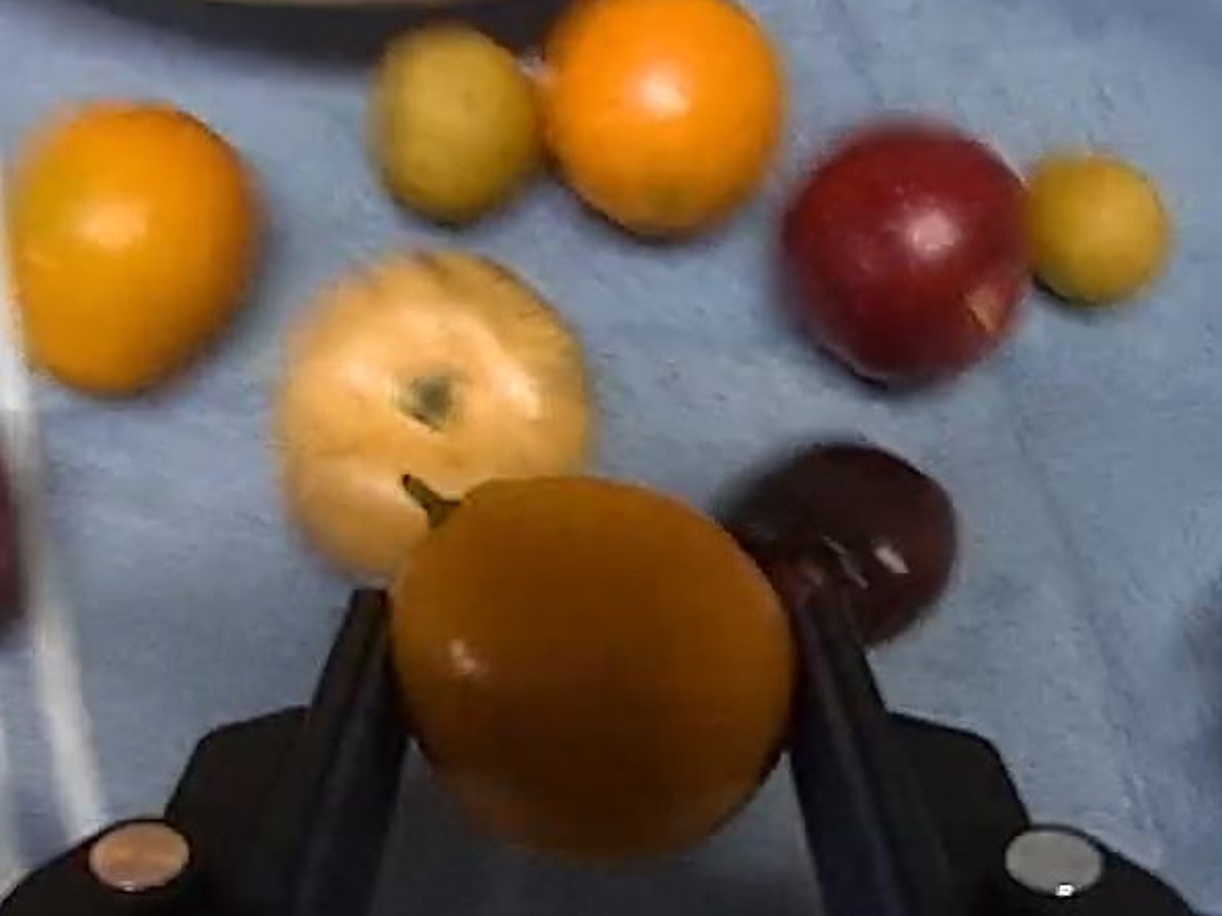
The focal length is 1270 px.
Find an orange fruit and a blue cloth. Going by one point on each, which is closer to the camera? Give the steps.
Orange fruit: pixel (594, 664), depth ≈ 10.0 cm
Blue cloth: pixel (1210, 148), depth ≈ 21.9 cm
Depths: 10.0 < 21.9
Closer: orange fruit
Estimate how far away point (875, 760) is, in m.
0.090
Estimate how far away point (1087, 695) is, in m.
0.177
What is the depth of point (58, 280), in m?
0.162
